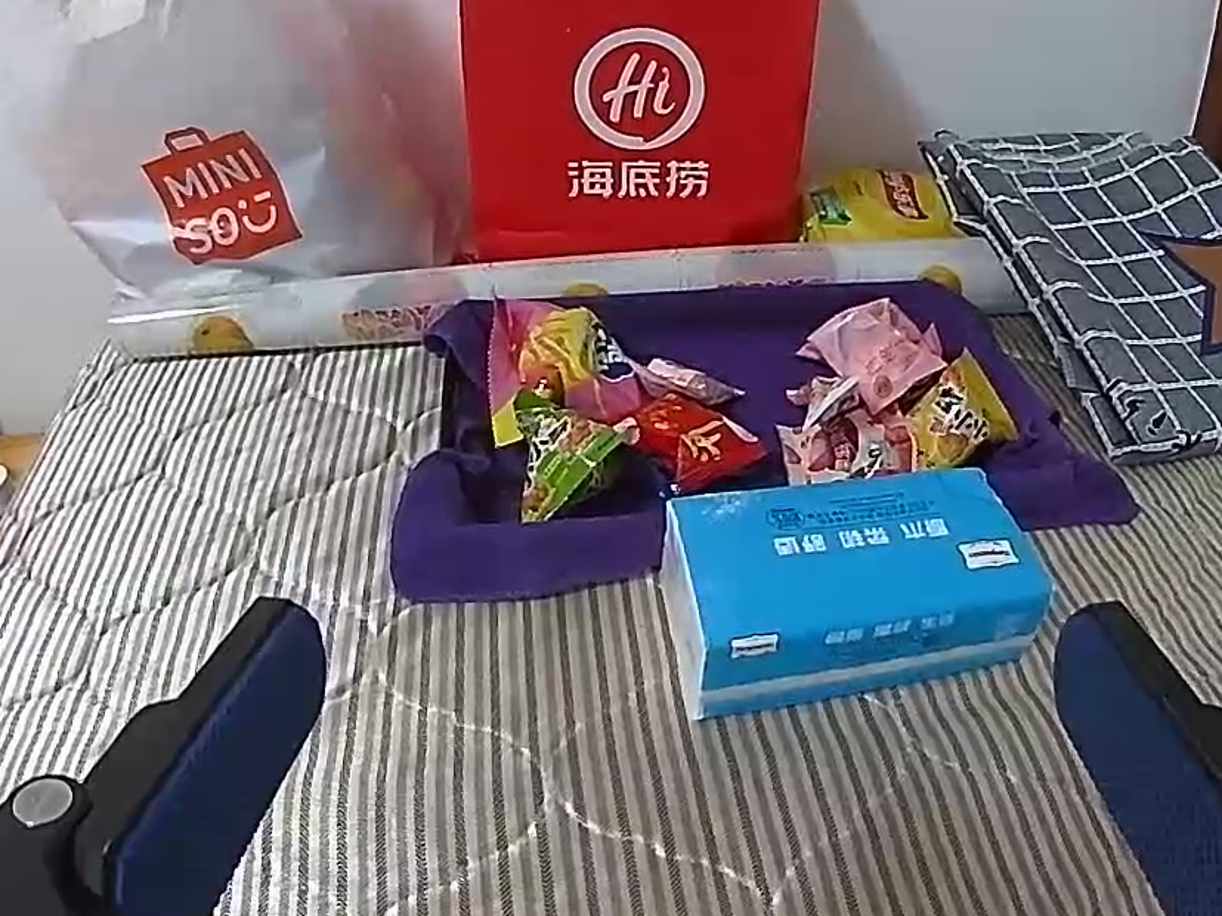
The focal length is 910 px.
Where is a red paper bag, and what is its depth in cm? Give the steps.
Pixel: (634, 36)
Edge pixels: (463, 56), (815, 40)
Apparent size = √((815 - 463)² + (56 - 40)²) = 352 px
Actual size ≈ 22.6 cm
Distance = focal length · actual size / apparent size = 910 · 22.6 / 352 = 58.4 cm
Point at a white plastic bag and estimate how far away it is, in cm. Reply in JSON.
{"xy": [200, 115], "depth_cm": 48.4}
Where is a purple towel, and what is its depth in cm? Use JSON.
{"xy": [463, 542], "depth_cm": 40.0}
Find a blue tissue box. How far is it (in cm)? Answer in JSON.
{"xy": [823, 590], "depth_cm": 35.3}
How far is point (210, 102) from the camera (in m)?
0.479
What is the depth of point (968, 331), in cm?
56.8
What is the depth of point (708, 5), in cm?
54.4
